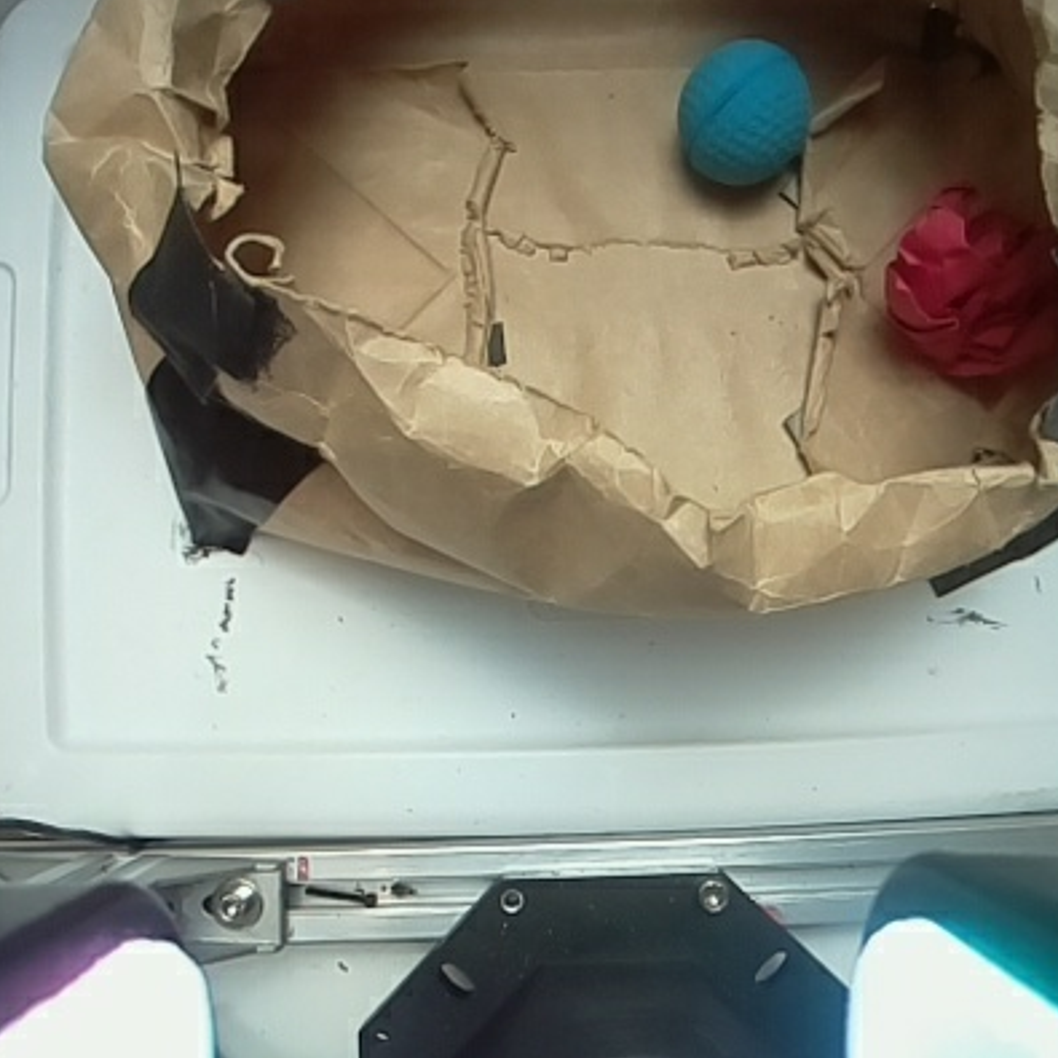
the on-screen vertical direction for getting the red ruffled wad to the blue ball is up
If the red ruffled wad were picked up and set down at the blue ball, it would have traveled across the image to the left.
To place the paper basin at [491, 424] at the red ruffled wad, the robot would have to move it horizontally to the right in the image.
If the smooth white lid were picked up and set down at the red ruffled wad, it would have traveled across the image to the right.
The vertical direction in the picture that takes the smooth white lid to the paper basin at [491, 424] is up.
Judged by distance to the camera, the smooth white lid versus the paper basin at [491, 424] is farther.
